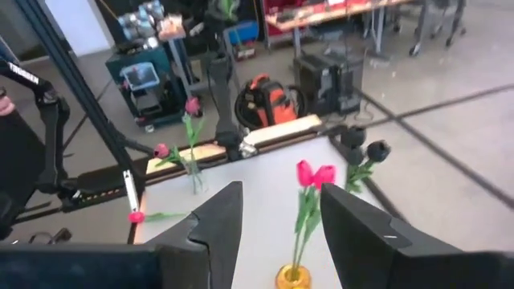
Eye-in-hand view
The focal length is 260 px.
- how much do we shift the wrist sideways to center the fingers on the black tulip at <379, 148>
Reply in plain English.
- 7.8 inches right.
- gripper pushed 20 inches where it points... still short of the black tulip at <379, 148>?
- No
